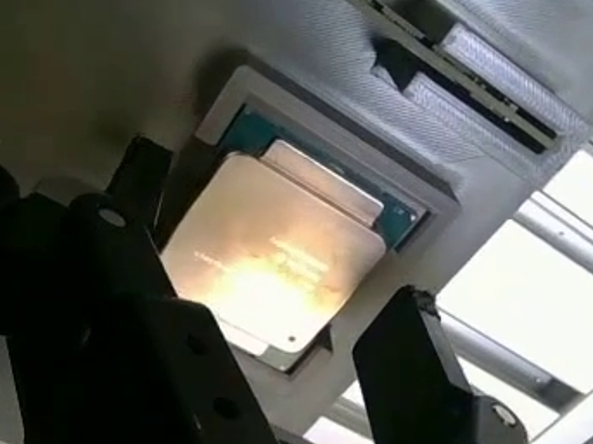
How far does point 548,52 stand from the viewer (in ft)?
0.480

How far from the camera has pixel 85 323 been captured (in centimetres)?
9.5

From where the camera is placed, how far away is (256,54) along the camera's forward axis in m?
0.143

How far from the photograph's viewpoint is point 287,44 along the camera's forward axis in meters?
0.142

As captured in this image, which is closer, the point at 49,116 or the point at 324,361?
the point at 49,116

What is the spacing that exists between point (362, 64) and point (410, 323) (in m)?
0.055

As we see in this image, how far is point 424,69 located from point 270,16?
35 millimetres

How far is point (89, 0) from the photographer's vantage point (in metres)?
0.136

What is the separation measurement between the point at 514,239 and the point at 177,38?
0.097m

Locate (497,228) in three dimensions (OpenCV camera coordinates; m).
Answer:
(0.047, 0.002, 0.166)

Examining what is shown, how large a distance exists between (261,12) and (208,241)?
0.157 ft

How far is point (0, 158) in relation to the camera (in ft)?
0.488

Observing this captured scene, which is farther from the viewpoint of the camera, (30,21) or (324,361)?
(324,361)

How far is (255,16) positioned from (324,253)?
5.1cm

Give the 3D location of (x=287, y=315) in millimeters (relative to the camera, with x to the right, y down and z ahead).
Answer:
(-2, 22, 156)

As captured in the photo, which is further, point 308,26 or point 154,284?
point 308,26

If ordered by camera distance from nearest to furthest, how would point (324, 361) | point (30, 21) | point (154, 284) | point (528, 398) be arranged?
point (154, 284), point (30, 21), point (324, 361), point (528, 398)

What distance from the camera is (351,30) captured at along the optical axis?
142mm

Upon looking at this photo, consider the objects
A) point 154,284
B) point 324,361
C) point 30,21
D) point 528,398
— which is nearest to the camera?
point 154,284

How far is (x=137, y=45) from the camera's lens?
14.0cm

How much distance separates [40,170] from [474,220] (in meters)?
0.100

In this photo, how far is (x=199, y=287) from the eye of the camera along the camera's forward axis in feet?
0.496

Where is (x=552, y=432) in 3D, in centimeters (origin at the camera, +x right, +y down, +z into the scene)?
(7.8, 6.5, 21.1)
